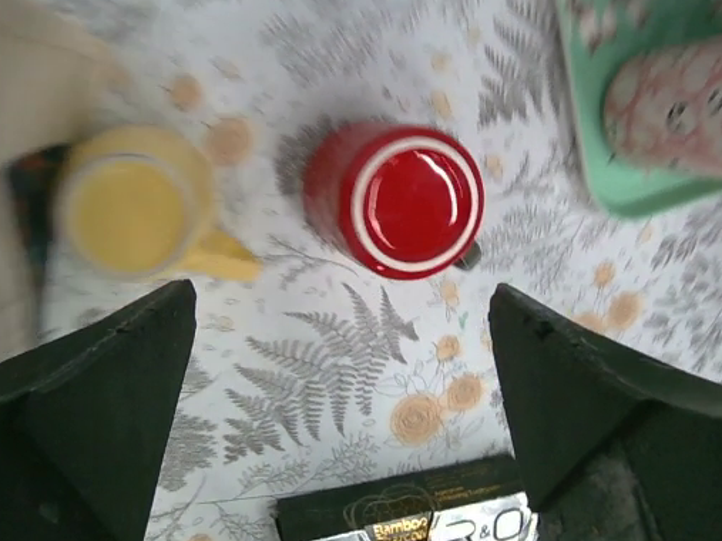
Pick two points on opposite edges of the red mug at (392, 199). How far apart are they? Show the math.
Real size ≈ 7.8 cm
Edges: (386, 276), (399, 126)
Size in pixels = √((399 − 386)² + (276 − 126)²) = 151 px
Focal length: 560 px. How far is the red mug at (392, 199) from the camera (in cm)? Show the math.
Distance = focal length × real size ÷ size in pixels = 560 × 7.8 ÷ 151 = 28.9 cm
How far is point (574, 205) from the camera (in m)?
0.414
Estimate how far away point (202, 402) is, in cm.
36.2
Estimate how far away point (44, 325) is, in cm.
32.9
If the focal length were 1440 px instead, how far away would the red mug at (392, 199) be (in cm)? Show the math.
Distance = focal length × real size ÷ size in pixels = 1440 × 7.8 ÷ 151 = 74.4 cm
